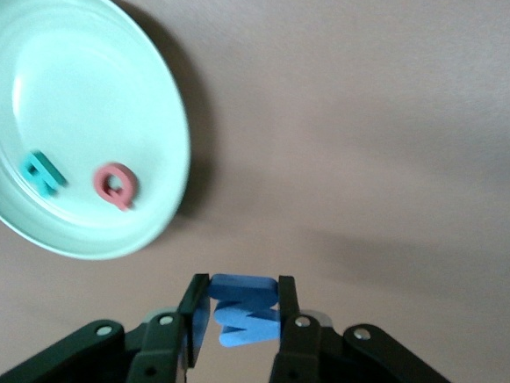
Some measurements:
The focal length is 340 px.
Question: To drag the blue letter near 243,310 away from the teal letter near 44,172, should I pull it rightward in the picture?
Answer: Yes.

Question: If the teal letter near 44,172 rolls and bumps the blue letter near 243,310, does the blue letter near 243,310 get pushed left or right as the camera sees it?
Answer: Right.

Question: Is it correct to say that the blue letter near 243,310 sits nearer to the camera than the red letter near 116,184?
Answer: Yes.

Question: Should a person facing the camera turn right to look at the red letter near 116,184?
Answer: Yes.

